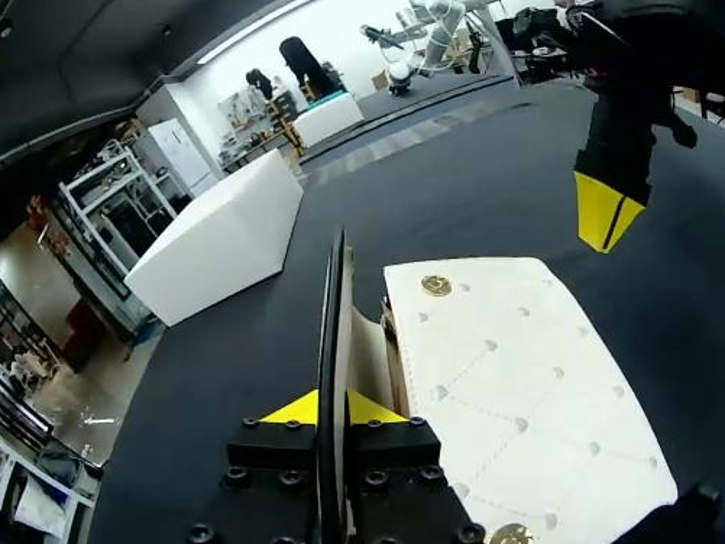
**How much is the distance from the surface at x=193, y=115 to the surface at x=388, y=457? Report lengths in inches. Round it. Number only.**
242

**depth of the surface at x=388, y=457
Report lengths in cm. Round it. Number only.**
7

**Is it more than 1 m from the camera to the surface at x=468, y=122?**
no

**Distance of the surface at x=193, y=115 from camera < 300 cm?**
no

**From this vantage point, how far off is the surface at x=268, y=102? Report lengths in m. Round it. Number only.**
4.70

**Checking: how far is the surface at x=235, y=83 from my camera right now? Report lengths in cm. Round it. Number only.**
450

